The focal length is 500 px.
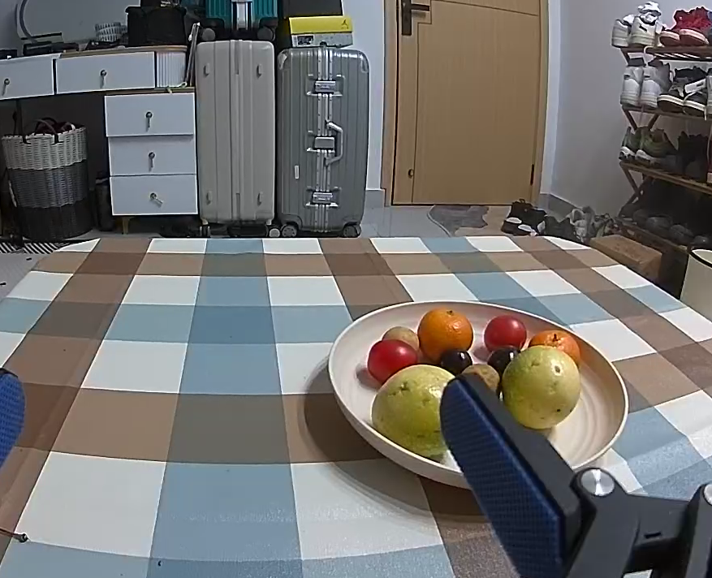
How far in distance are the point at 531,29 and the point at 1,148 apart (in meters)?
3.56

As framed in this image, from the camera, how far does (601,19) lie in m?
2.66

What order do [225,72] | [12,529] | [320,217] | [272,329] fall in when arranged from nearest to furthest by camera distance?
[12,529]
[272,329]
[225,72]
[320,217]

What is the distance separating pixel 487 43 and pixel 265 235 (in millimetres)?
2081

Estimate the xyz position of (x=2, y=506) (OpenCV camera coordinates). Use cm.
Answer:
(-19.7, 13.9, 22.1)

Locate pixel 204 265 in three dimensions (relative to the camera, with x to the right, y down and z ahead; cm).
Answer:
(-18.9, -2.8, 60.8)

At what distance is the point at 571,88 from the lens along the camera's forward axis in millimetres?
3201

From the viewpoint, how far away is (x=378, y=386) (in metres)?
0.40

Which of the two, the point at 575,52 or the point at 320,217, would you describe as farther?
the point at 575,52

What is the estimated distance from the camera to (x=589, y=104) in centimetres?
301.7

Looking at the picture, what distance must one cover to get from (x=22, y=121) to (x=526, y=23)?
3346mm

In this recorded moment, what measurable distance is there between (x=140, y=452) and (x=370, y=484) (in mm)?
150

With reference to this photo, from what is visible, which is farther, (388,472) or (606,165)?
(606,165)

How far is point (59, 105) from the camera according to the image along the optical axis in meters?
2.14

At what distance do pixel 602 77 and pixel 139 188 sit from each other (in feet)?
9.59

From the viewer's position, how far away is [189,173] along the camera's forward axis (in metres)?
2.20

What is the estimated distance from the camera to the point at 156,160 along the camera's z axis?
2.14 meters

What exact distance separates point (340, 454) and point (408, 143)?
3.15 m

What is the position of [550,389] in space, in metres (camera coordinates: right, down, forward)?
(0.138, 0.071, 0.326)

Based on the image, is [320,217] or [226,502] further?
[320,217]

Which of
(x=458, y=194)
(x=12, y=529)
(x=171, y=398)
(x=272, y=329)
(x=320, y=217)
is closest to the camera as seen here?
(x=12, y=529)

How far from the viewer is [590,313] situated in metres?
0.56

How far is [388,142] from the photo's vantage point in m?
3.22
